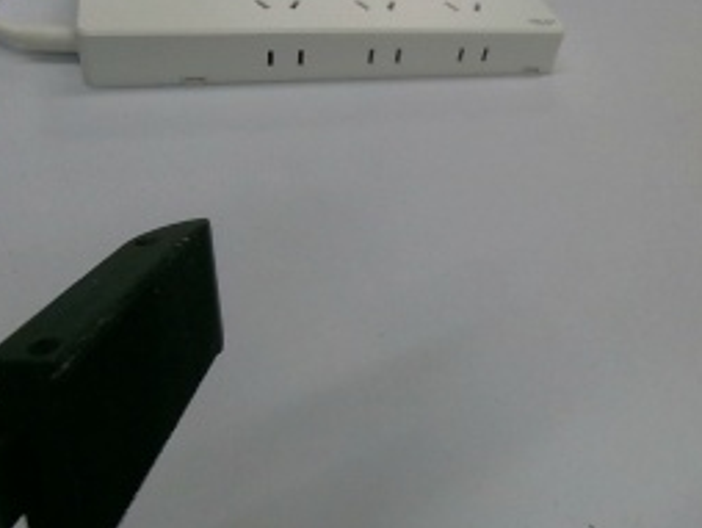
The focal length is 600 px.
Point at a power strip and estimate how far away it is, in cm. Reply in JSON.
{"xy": [208, 6], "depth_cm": 24.5}
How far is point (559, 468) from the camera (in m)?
0.167
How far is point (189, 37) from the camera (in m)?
0.234
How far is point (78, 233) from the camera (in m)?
0.189
